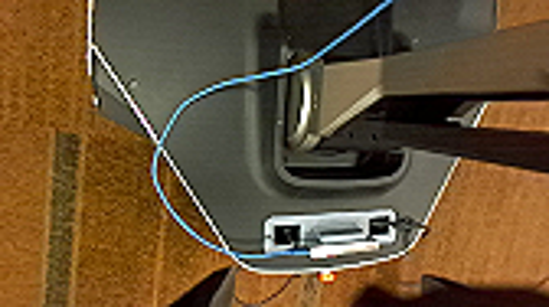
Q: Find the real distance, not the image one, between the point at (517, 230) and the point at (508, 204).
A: They're about 118 mm apart.
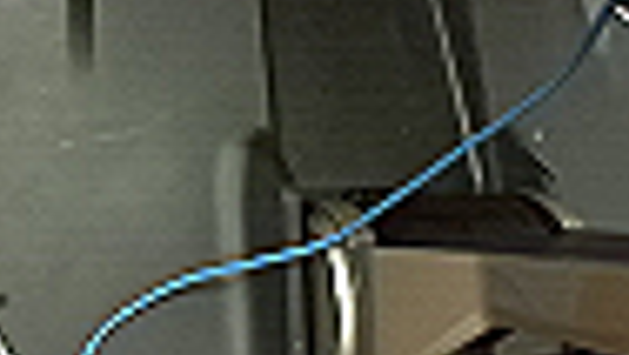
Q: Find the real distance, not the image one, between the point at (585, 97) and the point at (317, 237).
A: They're about 321 mm apart.
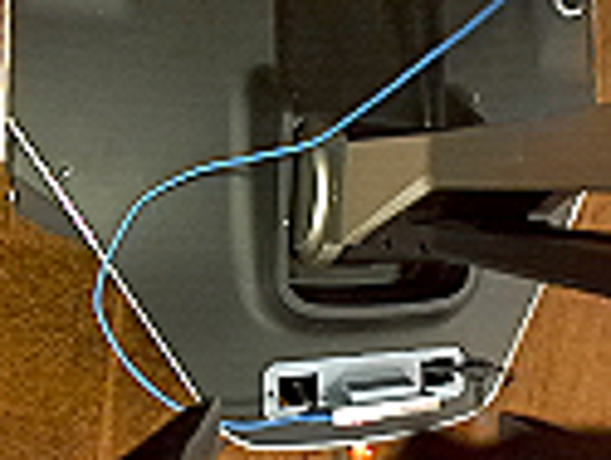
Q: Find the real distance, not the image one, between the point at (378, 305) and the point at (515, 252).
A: They're about 218 mm apart.
